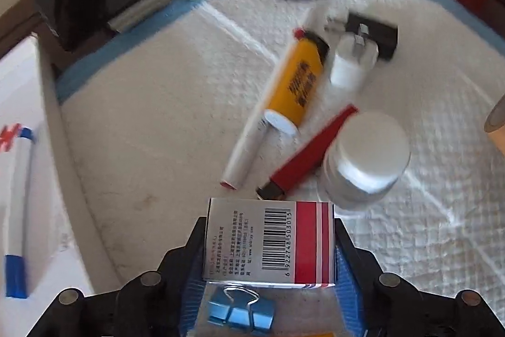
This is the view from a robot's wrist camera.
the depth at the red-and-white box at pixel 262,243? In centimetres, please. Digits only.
10.0
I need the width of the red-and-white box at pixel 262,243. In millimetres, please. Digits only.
32
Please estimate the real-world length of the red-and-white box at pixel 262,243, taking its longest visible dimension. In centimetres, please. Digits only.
4.7
